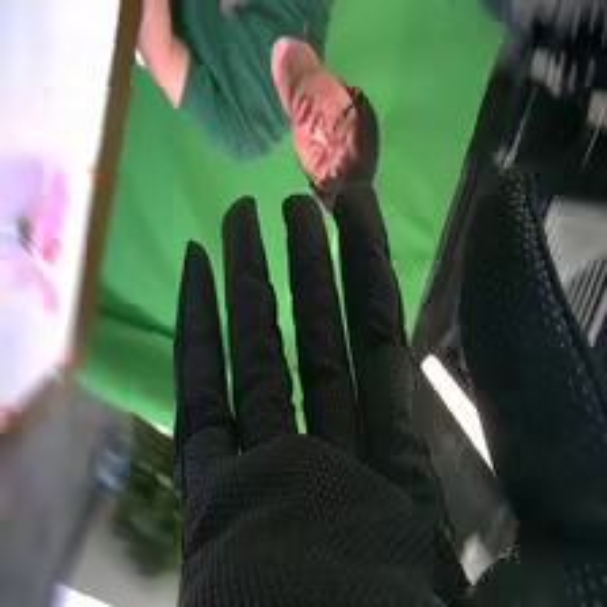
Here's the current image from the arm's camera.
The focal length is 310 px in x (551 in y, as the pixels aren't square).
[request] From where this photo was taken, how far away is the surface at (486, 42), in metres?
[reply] 1.32 m
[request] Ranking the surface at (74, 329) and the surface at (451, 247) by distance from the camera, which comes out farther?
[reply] The surface at (451, 247)
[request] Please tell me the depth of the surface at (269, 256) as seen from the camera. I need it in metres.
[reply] 1.37 m
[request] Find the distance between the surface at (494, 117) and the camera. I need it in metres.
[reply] 2.41 m
